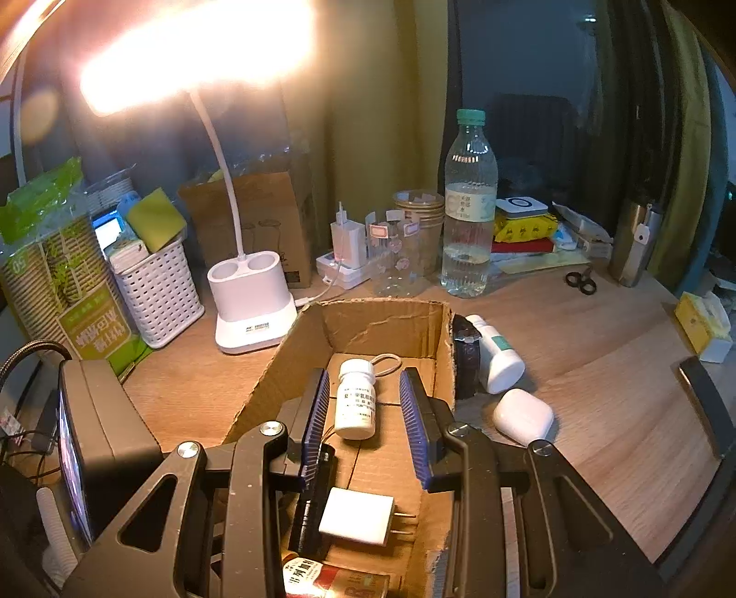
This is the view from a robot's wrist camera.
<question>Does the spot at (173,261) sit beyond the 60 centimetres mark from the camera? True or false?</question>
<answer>false</answer>
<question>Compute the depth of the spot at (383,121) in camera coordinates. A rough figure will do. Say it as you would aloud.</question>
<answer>thirty-seven centimetres</answer>
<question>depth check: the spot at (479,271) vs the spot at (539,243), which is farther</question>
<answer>the spot at (539,243)</answer>
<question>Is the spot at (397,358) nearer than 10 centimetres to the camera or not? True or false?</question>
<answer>false</answer>
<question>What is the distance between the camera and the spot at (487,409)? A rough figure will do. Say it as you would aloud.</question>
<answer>twenty-two centimetres</answer>
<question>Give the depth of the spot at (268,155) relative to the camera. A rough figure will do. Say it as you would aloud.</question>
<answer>thirty-five centimetres</answer>
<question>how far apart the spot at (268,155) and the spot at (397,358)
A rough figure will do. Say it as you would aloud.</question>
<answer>thirty-two centimetres</answer>
